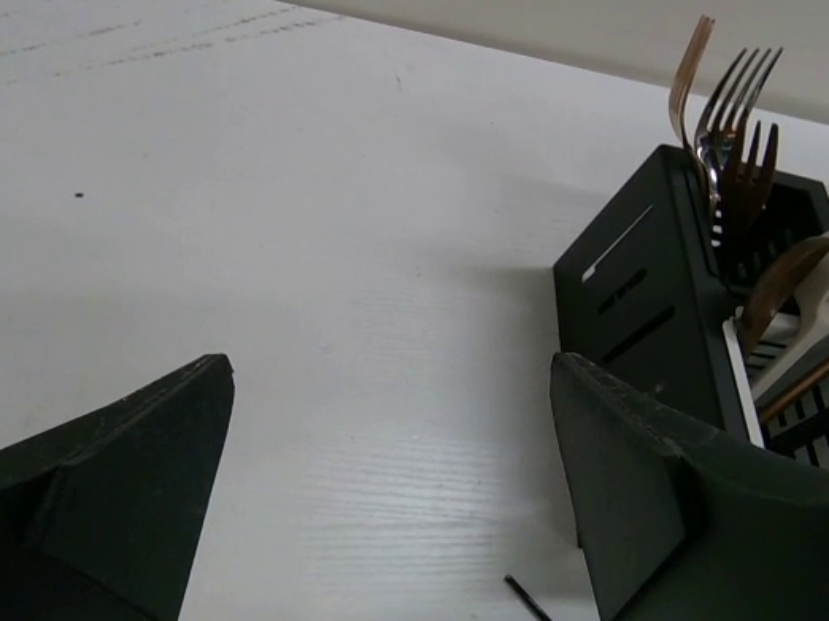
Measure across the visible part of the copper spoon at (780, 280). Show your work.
Actual size ≈ 5.2 cm
Endpoints: (738, 337), (814, 237)
Size in pixels = sqrt((814 - 738)^2 + (337 - 237)^2) = 126 px
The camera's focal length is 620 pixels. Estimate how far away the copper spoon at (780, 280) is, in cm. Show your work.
Depth = focal length * actual size / size in pixels = 620 * 5.2 / 126 = 25.6 cm
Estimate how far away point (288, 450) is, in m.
0.33
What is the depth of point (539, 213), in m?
0.46
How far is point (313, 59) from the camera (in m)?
0.47
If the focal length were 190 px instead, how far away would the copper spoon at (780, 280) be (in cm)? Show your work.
Depth = focal length * actual size / size in pixels = 190 * 5.2 / 126 = 7.8 cm
